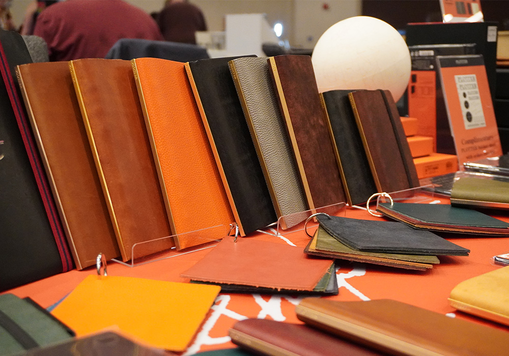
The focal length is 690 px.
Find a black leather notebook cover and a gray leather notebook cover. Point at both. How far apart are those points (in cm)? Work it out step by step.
Black leather notebook cover: pixel (231, 143), depth ~ 70.0 cm
Gray leather notebook cover: pixel (270, 135), depth ~ 71.9 cm
Difference in the image plane ~ 4.0 cm
Depth difference = 71.9 - 70.0 = 1.9 cm
Straight-line distance = sqrt(difference in the image plane**2 + depth difference**2) = sqrt(4.0**2 + 1.9**2) = 4.4 cm
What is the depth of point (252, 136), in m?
0.71
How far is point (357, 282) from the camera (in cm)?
59.3
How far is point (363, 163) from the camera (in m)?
0.79
